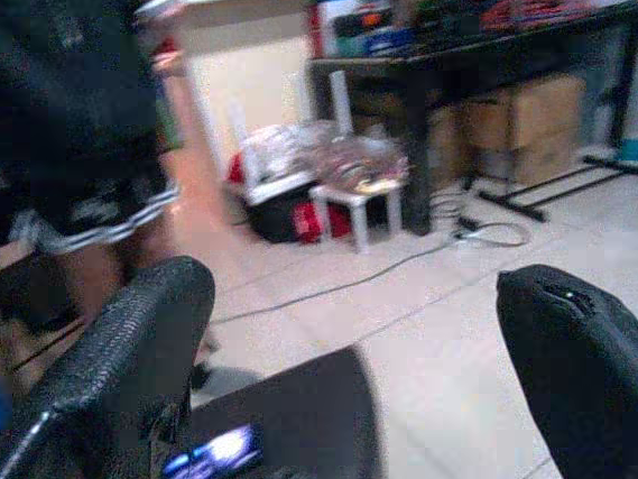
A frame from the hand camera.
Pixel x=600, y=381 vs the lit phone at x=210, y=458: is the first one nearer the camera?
yes
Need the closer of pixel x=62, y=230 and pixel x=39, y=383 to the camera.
pixel x=39, y=383
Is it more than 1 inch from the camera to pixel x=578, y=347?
yes
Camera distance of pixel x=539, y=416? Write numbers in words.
three inches
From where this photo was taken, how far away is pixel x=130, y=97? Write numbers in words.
thirty-five inches
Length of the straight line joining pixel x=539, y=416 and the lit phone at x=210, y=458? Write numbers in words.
twenty-five inches
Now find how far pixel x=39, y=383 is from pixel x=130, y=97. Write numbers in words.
thirty-seven inches
